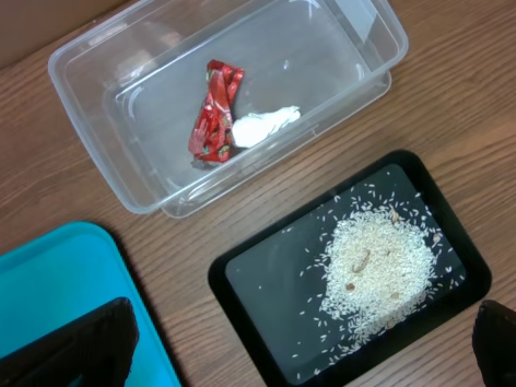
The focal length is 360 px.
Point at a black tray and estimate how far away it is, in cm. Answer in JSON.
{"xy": [264, 292], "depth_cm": 42.1}
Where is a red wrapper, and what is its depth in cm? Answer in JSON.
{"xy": [210, 140], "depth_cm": 39.8}
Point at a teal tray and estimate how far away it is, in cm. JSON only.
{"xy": [47, 282], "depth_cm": 42.3}
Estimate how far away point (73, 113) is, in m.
0.33
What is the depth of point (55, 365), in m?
0.07
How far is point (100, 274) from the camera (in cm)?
42.3
